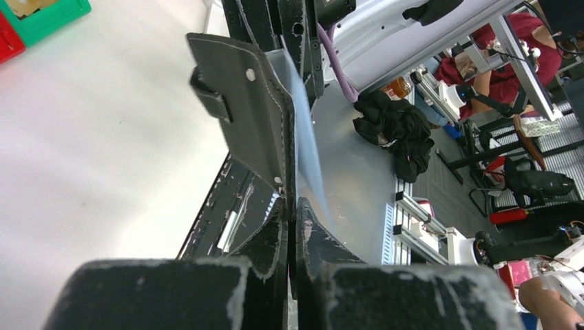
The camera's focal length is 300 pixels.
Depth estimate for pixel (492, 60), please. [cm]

93 centimetres

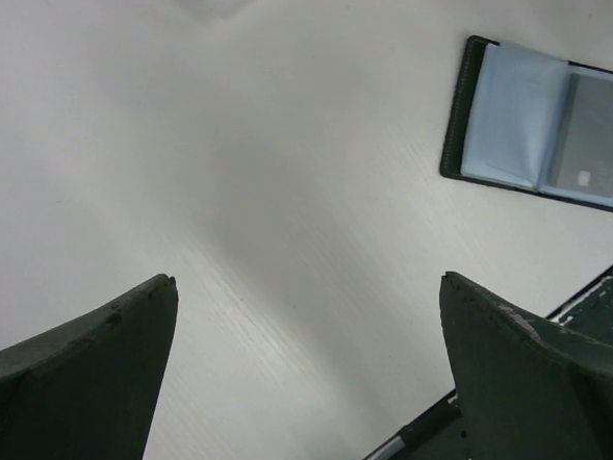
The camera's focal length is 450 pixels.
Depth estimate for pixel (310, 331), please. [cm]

33 centimetres

